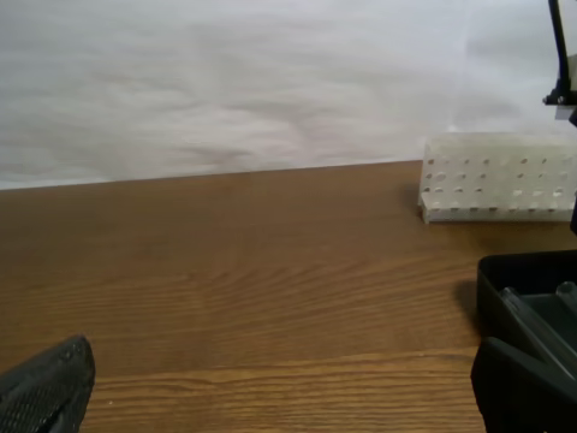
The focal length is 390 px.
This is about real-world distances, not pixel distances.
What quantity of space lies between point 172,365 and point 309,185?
342mm

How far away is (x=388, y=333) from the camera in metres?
0.327

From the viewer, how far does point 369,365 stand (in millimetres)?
301

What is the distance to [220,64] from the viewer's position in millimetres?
555

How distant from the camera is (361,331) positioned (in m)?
0.331

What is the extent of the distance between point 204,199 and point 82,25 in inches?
11.28

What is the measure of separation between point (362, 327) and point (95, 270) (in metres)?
0.295

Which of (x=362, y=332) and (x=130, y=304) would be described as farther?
(x=130, y=304)

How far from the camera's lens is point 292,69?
0.564 metres

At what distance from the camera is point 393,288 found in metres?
0.378

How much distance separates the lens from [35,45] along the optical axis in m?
0.528

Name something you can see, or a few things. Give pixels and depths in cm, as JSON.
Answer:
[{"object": "rack", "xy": [499, 181], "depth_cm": 45.5}]

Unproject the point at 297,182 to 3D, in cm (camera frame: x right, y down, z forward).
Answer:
(1.3, -5.2, 59.4)

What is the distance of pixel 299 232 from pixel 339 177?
16.6 cm

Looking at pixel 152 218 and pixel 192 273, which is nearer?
pixel 192 273

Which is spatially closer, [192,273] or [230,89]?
[192,273]

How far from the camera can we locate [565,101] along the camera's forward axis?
326 mm

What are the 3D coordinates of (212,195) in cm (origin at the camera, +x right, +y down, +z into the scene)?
(-11.3, -3.1, 57.2)
